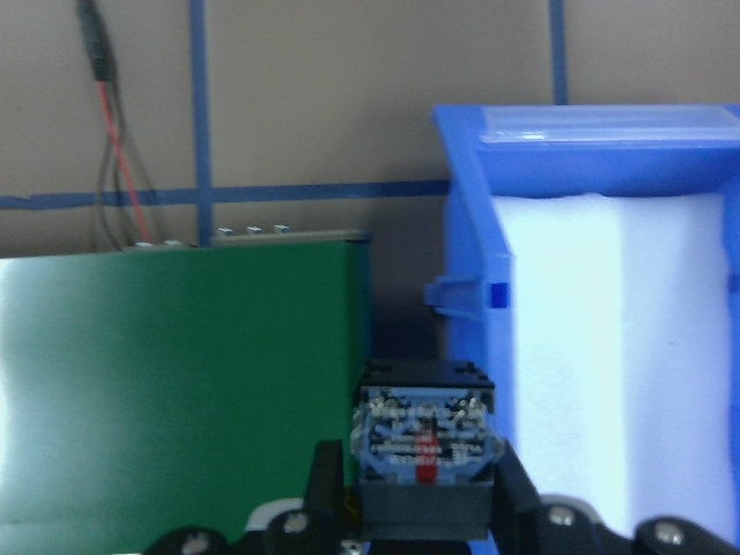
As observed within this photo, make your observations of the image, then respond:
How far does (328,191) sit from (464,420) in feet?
0.764

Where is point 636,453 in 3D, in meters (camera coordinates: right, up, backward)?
(0.161, -0.108, -0.328)

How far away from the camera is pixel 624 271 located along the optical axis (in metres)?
0.330

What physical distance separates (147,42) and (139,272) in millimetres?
164

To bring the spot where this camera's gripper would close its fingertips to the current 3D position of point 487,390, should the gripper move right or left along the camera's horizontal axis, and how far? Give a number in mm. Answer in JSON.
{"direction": "right", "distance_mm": 19}

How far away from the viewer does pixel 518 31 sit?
1.176 ft

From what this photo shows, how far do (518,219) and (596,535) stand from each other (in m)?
0.238

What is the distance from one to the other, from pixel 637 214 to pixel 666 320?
6.8cm

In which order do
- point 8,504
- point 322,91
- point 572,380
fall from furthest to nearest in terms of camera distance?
1. point 322,91
2. point 572,380
3. point 8,504

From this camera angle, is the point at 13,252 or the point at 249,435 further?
the point at 13,252

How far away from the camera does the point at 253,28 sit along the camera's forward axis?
34.4cm

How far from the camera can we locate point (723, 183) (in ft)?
1.085

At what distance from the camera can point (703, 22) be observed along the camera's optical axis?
1.212 ft

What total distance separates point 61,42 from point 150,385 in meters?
0.228

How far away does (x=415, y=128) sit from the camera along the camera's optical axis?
35.2 centimetres

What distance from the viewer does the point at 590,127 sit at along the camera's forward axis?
294 millimetres

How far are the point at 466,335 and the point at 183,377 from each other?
0.472 feet

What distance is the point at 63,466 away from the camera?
26.4cm

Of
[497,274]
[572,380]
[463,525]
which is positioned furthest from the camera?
[572,380]

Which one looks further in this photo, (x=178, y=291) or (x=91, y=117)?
(x=91, y=117)

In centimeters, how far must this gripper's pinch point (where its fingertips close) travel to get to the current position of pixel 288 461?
12.9

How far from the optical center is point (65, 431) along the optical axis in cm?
26.5

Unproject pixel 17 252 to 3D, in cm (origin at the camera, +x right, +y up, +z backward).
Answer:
(-21.9, 1.5, -33.1)

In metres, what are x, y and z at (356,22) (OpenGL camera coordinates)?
(-0.010, 0.166, -0.350)

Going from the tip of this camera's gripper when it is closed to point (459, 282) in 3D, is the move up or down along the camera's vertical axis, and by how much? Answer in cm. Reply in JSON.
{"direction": "up", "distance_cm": 5.5}

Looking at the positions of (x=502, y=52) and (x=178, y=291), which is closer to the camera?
(x=178, y=291)

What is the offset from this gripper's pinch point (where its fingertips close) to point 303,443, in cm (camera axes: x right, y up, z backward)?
(-4.7, -2.7, -11.3)
